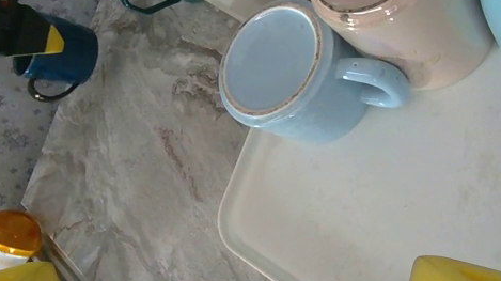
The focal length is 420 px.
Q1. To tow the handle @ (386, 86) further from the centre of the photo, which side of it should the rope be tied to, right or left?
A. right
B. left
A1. A

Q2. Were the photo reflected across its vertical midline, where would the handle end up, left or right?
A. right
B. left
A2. B

